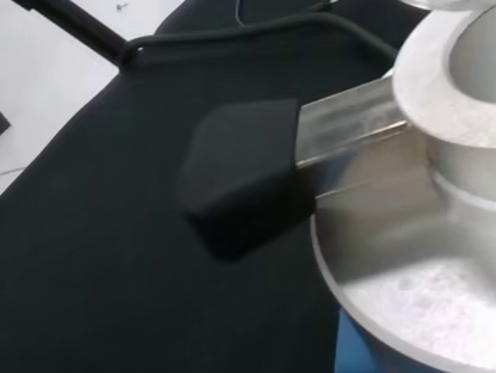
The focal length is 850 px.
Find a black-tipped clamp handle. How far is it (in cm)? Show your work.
Position in the image: (247, 174)
Opposite edges: (178, 196), (295, 164)
Span in the image = sqrt((295 - 178)**2 + (196 - 164)**2) = 121 px
Actual span ~ 2.8 cm
Distance = focal length * actual span / span in the image = 850 * 2.8 / 121 = 19.7 cm
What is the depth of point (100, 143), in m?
0.497
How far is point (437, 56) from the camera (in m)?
0.203
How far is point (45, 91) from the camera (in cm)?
242.4
